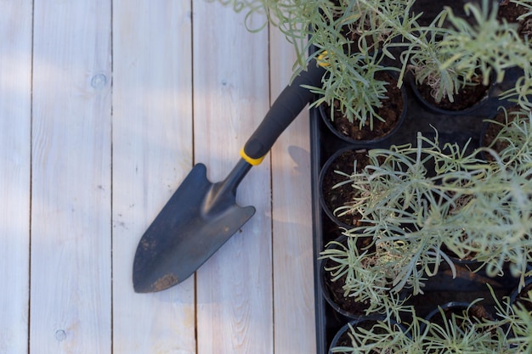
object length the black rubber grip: 117 mm
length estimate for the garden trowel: 316 mm
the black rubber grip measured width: 26 mm
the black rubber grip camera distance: 842 mm
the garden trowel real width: 79 mm
